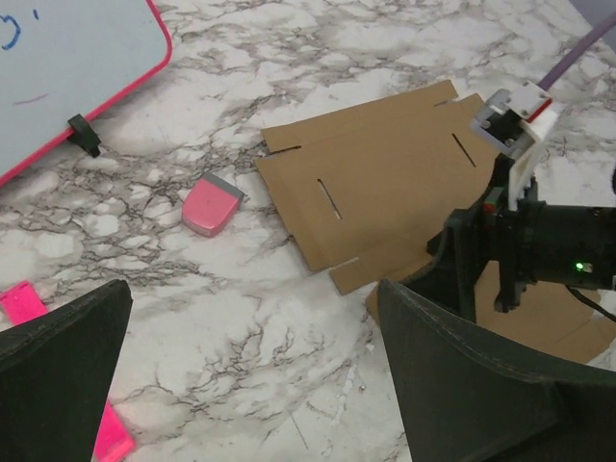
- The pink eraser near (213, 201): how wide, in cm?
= 4.3
